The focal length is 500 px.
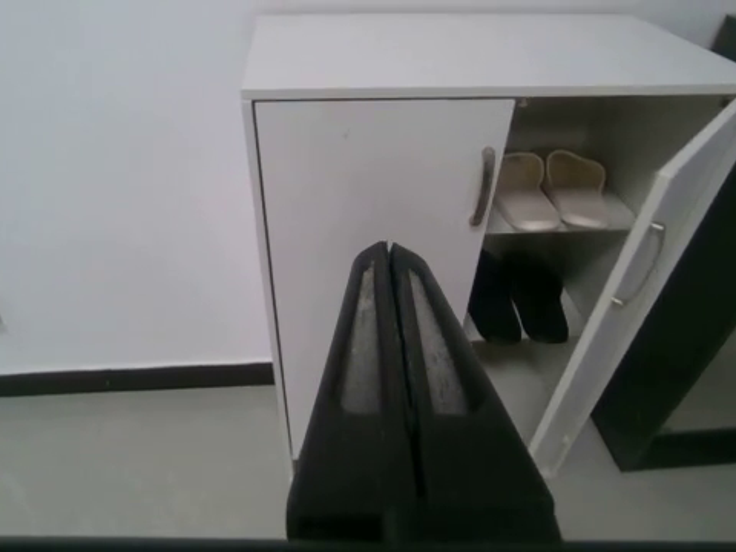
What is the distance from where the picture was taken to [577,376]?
0.708 m

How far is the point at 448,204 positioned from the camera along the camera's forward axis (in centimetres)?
51.3

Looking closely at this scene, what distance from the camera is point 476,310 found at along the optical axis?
78.3 centimetres

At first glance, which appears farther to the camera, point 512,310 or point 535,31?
point 512,310

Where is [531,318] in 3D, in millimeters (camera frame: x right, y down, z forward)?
(247, 64, 774)

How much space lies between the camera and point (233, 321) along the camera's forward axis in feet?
3.065

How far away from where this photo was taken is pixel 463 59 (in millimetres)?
488

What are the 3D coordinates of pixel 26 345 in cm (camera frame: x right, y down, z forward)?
(-64.0, 13.1, 91.5)

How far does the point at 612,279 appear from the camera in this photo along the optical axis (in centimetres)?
59.8

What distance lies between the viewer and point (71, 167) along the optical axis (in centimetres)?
70.8

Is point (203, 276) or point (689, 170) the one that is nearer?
point (689, 170)

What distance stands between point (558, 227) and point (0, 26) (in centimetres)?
71.7

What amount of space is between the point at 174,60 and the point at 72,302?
478 mm

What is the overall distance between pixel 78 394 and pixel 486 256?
852mm

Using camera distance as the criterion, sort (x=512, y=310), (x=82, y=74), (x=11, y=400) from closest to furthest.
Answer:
(x=82, y=74) → (x=512, y=310) → (x=11, y=400)

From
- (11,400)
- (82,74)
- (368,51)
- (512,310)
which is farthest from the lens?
(11,400)

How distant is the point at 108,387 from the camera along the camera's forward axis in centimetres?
99.7

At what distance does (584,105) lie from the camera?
748mm

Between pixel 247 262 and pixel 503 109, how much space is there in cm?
52.7

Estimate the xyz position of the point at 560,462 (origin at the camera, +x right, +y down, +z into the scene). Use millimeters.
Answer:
(340, 331, 901)

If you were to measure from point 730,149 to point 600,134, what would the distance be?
236 mm

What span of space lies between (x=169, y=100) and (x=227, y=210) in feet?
0.596

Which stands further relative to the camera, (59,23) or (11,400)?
(11,400)
